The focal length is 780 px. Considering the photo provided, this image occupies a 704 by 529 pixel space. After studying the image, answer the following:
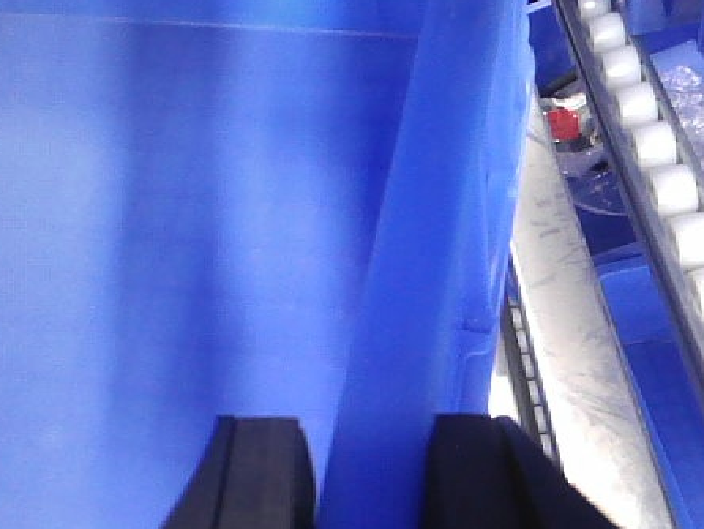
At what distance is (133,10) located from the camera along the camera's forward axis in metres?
0.37

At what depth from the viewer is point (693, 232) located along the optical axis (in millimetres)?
401

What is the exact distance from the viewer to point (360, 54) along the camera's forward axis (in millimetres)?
334

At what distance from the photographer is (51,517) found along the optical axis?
279mm

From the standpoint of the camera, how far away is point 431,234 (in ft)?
0.40

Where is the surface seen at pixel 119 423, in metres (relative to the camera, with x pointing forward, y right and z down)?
(0.292, -0.086, 0.059)

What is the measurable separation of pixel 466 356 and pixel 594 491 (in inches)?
8.24

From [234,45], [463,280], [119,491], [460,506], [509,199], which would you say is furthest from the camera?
[234,45]

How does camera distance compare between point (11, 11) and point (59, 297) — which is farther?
point (11, 11)

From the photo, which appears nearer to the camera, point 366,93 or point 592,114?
point 366,93

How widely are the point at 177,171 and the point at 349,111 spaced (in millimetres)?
79

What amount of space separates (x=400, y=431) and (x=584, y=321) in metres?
0.29

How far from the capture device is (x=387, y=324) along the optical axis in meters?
0.12

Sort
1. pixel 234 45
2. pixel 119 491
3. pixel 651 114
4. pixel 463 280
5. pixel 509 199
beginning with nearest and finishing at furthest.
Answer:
1. pixel 463 280
2. pixel 509 199
3. pixel 119 491
4. pixel 234 45
5. pixel 651 114

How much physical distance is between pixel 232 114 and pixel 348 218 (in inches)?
2.84

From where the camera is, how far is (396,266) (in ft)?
0.39

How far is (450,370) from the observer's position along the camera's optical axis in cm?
11.9

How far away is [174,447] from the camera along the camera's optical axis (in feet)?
0.93

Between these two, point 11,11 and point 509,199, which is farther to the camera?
point 11,11

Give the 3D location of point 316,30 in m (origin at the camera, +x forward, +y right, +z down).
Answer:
(0.343, -0.016, -0.103)

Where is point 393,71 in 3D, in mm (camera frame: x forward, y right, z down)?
(332, 18, -82)

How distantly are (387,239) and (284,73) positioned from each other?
236 millimetres

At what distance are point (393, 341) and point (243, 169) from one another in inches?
9.09
